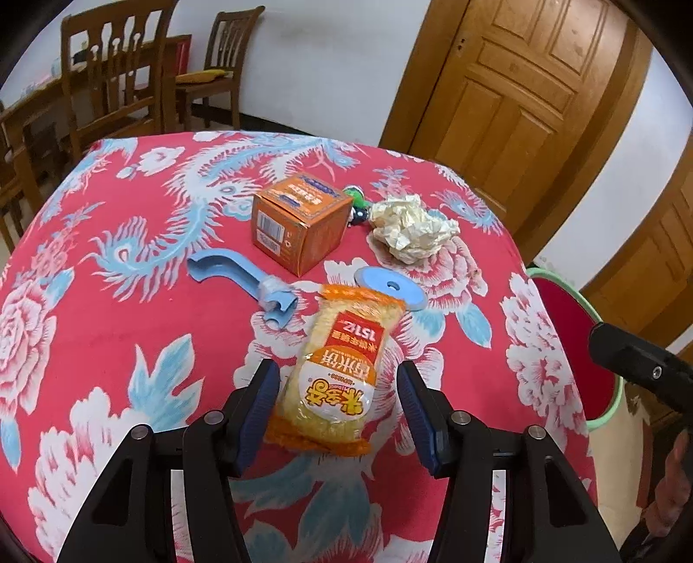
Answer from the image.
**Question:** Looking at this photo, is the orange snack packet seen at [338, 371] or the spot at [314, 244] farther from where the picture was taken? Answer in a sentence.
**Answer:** Given the orange snack packet seen at [338, 371] and the spot at [314, 244], the farther one from the lens is the spot at [314, 244].

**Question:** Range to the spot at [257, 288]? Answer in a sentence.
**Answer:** The distance from the camera to the spot at [257, 288] is 14.7 centimeters.

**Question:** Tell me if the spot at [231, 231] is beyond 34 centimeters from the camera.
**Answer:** No

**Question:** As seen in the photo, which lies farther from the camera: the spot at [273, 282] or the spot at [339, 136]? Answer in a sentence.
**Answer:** In this photo, of the spot at [273, 282] and the spot at [339, 136], the more distant one is the spot at [339, 136].

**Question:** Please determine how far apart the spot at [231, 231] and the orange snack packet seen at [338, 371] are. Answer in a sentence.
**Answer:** The segment joining the spot at [231, 231] and the orange snack packet seen at [338, 371] has a length of 13.2 centimeters.

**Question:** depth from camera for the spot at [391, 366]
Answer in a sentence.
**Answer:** In this image, the depth of the spot at [391, 366] is roughly 15.0 centimeters.

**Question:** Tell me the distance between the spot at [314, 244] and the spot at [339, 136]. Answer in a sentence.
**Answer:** Between the spot at [314, 244] and the spot at [339, 136], the distance is 140.3 centimeters.

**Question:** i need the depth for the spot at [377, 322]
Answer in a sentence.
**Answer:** Seen from the camera, the spot at [377, 322] lies at a depth of 13.8 centimeters.

